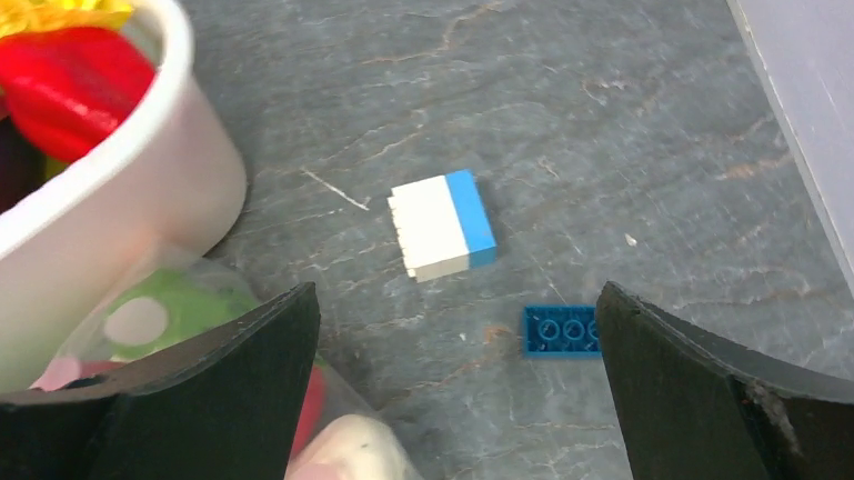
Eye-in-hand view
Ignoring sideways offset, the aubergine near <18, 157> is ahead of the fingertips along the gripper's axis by 13.5 centimeters.
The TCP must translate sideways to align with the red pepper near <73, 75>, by 19.6 centimeters to the left.
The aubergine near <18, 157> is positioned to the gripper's left.
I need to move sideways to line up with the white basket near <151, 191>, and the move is 16.8 centimeters to the left.
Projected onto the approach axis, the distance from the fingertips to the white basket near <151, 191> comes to 10.2 centimeters.
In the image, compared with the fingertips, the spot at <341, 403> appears lower.
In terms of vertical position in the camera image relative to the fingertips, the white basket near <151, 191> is further up.
